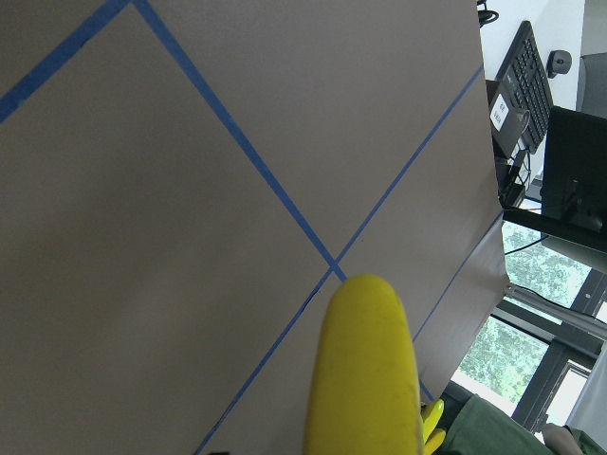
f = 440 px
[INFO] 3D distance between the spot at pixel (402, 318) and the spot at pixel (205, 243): 277mm
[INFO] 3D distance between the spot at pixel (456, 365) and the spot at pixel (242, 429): 792mm
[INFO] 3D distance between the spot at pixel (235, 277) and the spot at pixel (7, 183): 231mm
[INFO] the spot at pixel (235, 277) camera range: 463mm
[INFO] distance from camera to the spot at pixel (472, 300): 1079mm
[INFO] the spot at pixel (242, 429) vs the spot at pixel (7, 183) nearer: the spot at pixel (7, 183)
